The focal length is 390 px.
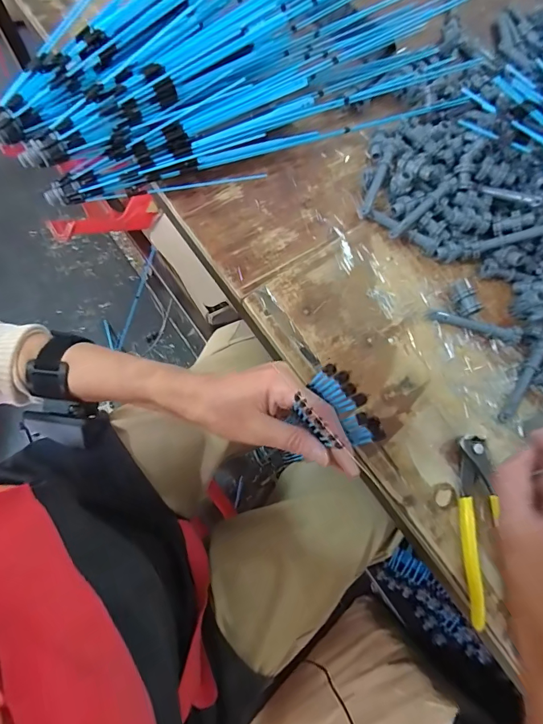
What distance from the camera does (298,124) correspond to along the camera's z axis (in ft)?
1.566

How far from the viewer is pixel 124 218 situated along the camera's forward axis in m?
0.973

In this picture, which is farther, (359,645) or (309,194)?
(359,645)

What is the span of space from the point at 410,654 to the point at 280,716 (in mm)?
314

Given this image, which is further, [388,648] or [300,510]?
[388,648]

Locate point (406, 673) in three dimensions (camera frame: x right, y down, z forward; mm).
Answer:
(277, 640, 811)

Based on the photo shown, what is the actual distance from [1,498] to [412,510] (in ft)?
1.104

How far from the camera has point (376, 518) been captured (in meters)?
0.449

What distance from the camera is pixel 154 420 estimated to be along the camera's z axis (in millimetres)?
470

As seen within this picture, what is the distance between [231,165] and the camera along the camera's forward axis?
1.491 feet

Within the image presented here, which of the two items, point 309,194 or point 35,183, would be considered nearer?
point 309,194

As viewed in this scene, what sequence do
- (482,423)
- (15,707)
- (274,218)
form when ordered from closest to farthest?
(15,707), (482,423), (274,218)

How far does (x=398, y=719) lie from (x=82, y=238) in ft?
4.906

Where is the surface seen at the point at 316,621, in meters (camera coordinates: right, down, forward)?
(0.053, 0.306, 0.467)

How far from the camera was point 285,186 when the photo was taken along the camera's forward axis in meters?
0.461

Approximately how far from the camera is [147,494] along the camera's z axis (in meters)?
0.478

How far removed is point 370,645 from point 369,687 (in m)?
0.091

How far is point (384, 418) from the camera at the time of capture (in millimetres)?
398

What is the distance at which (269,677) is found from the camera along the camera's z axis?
0.462m

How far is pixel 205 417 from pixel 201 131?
31.4cm

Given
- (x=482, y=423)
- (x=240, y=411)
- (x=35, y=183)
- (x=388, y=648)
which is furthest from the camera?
(x=35, y=183)

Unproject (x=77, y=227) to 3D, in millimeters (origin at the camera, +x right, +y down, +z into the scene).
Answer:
(-452, -313, 919)

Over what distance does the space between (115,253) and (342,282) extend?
110.3 centimetres
